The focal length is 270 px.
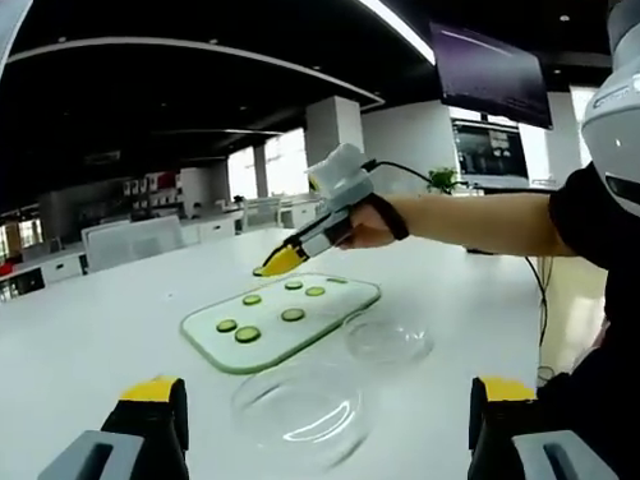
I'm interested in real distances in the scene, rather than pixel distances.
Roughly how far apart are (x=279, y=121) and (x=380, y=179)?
241.1 centimetres

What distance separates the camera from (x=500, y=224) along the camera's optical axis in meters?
0.303

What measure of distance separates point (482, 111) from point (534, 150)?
3.811 m

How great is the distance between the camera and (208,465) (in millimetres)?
131

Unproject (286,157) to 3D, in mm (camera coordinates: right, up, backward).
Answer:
(-707, 1746, -5525)

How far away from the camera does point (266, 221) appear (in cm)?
298.7

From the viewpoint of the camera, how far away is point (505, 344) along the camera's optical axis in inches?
9.21

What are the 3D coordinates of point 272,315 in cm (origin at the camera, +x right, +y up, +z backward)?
(-6.8, -10.8, -37.2)

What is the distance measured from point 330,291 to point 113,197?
17.938 ft

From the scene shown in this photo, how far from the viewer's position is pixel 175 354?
281mm

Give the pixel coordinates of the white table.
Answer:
[64,347]

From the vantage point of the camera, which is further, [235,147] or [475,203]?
[235,147]

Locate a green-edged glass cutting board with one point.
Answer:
(281, 319)

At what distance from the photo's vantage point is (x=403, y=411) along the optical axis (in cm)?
17.9

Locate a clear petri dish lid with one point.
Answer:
[300,414]

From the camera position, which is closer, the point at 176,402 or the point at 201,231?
the point at 176,402

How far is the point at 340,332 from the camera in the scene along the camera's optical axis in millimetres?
322

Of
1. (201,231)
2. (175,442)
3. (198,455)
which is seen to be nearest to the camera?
(175,442)

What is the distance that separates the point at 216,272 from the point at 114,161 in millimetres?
5521

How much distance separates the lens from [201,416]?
182mm
